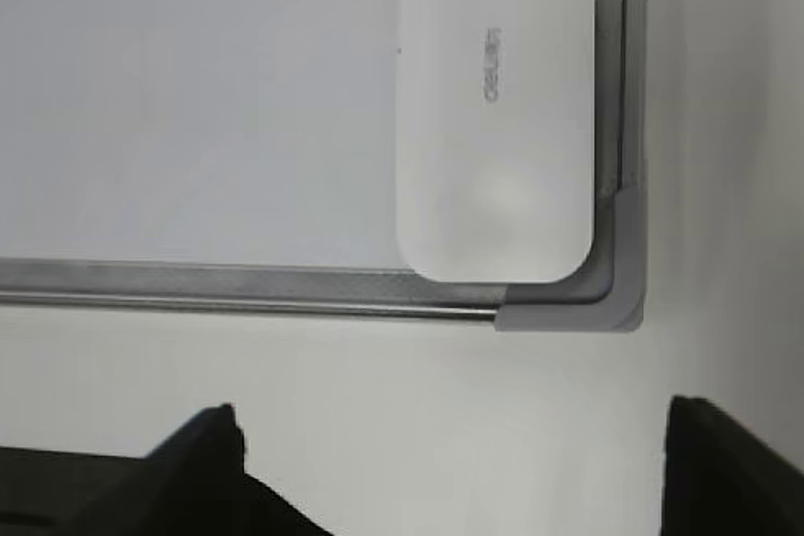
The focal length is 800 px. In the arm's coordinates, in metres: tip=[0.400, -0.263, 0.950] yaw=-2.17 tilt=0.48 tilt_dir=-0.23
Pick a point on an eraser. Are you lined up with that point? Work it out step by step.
Eraser: pixel (495, 105)
Spot straight below the gripper: (528, 362)
Offset right in the image ~ -0.009 m
Offset up in the image ~ 0.089 m
Image right, in the arm's axes = (cos(yaw), sin(yaw)) = (cos(-2.17), sin(-2.17)) = (-0.564, -0.826)
Image up, in the arm's axes = (-sin(yaw), cos(yaw)) = (0.826, -0.564)
Move = offset right * image right + offset up * image up = -0.009 * (-0.564, -0.826) + 0.089 * (0.826, -0.564) = (0.079, -0.043) m
Goal = tip + move = (0.400, -0.263) + (0.079, -0.043) = (0.479, -0.306) m
Distance to move = sqrt(0.079**2 + (-0.043)**2) = 0.090 m
Lined up (within 0.02 m)? 0.090 >= 0.02, so no
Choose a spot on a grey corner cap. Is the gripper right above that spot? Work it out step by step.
Grey corner cap: pixel (618, 274)
Spot straight below the gripper: (528, 362)
Offset right in the image ~ 0.032 m
Offset up in the image ~ 0.031 m
Image right, in the arm's axes = (cos(yaw), sin(yaw)) = (cos(-2.17), sin(-2.17)) = (-0.564, -0.826)
Image up, in the arm's axes = (-sin(yaw), cos(yaw)) = (0.826, -0.564)
Move = offset right * image right + offset up * image up = 0.032 * (-0.564, -0.826) + 0.031 * (0.826, -0.564) = (0.008, -0.044) m
Goal = tip + move = (0.400, -0.263) + (0.008, -0.044) = (0.408, -0.307) m
Distance to move = sqrt(0.008**2 + (-0.044)**2) = 0.045 m
Lined up (within 0.02 m)? 0.045 >= 0.02, so no
